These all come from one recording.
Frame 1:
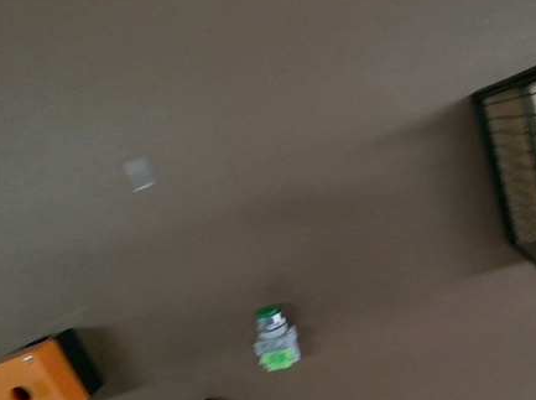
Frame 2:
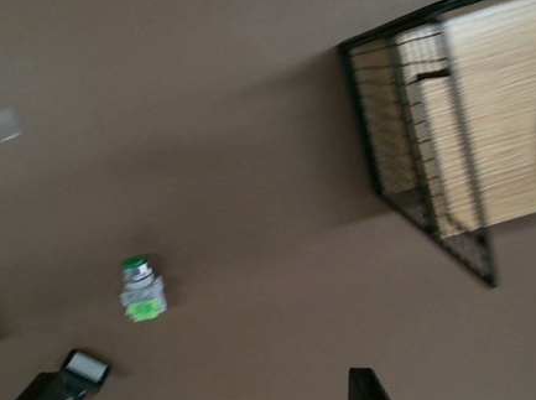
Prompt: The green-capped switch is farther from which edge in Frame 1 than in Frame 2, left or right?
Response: left

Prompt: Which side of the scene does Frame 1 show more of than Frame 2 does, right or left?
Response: left

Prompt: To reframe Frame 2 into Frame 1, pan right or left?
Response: left

